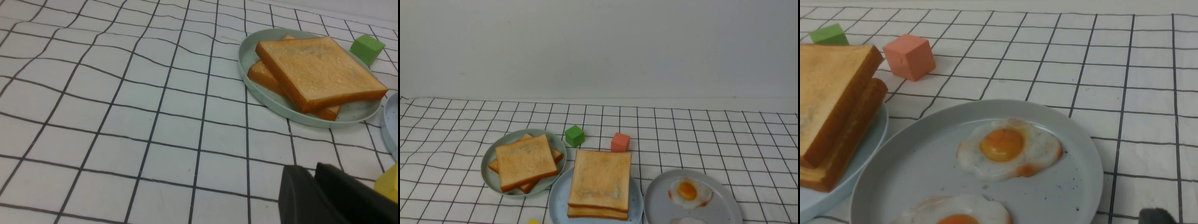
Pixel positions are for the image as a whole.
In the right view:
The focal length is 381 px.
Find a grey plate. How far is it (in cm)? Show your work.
Position in the image: (1059, 188)
Opposite edges: (852, 194), (1101, 194)
Size in pixels = 1101 − 852 = 249 px
True size ≈ 18.1 cm
Depth = focal length × true size / size in pixels = 381 × 18.1 / 249 = 27.7 cm
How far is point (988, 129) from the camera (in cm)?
34.1
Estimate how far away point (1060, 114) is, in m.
0.333
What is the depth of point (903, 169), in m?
0.319
